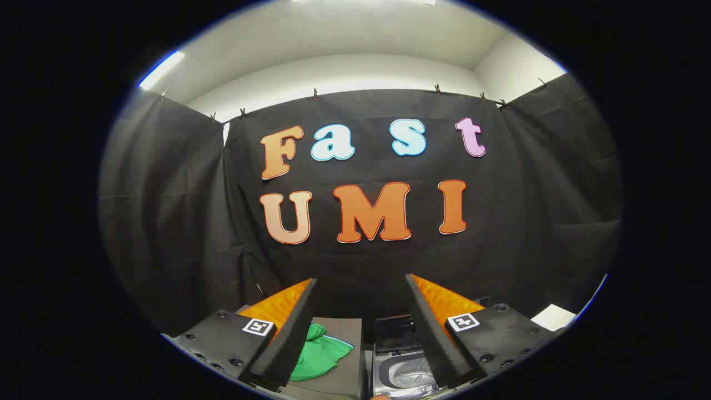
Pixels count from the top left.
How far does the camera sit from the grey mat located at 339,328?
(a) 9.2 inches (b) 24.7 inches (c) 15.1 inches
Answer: c
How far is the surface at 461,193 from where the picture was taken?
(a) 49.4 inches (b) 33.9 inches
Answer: b
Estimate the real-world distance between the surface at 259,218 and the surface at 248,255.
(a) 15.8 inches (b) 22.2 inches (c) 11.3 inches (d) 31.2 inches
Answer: c
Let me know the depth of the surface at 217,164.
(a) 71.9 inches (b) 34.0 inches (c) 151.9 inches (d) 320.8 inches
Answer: b
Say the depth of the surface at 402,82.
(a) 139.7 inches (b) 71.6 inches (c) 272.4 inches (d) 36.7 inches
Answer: d
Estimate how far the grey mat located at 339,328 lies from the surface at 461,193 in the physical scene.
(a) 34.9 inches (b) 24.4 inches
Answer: a
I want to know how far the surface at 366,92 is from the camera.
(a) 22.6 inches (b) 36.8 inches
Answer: b
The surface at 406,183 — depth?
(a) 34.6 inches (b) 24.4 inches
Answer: a
